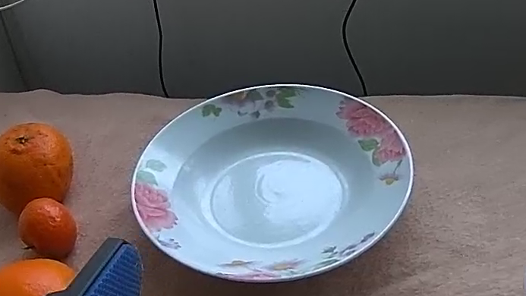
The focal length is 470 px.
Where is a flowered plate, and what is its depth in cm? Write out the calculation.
Pixel: (267, 184)
Opposite edges: (136, 215), (409, 152)
Span in the image = sqrt((409 - 136)**2 + (215 - 152)**2) = 280 px
Actual span ~ 17.3 cm
Distance = focal length * actual span / span in the image = 470 * 17.3 / 280 = 29.0 cm
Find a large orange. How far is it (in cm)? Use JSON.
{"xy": [26, 166], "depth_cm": 27.1}
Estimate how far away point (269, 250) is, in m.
0.26
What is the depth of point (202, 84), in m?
0.56
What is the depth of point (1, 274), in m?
0.18
